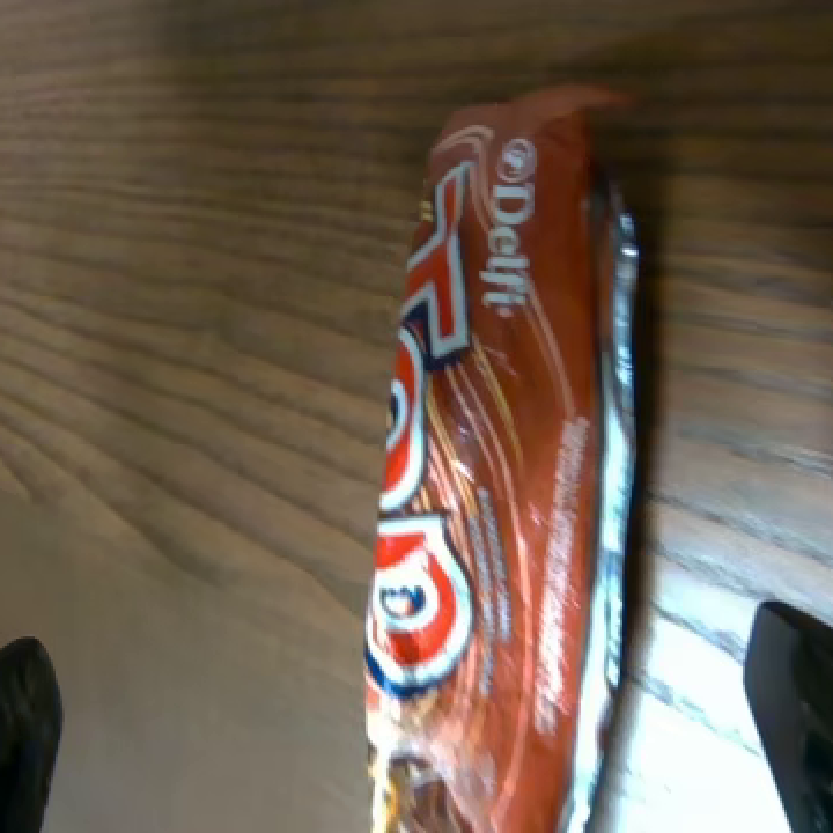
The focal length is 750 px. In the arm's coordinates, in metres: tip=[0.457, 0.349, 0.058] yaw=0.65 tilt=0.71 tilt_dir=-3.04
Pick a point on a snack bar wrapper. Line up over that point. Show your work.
Snack bar wrapper: at (507, 484)
Where the gripper would land: (525, 601)
Gap right in the picture ~ -0.001 m
Gap up in the picture ~ 0.021 m
Picture right, in the arm's axes = (cos(yaw), sin(yaw)) = (cos(0.65), sin(0.65)) = (0.796, 0.605)
Picture up, in the arm's axes = (-sin(yaw), cos(yaw)) = (-0.605, 0.796)
Move = gap right * picture right + gap up * picture up = -0.001 * (0.796, 0.605) + 0.021 * (-0.605, 0.796) = (-0.014, 0.016) m
New position = tip + move = (0.457, 0.349) + (-0.014, 0.016) = (0.443, 0.365) m
Distance to move = sqrt((-0.014)**2 + 0.016**2) = 0.021 m
Already lined up (within 0.02 m)? 0.021 >= 0.02, so no
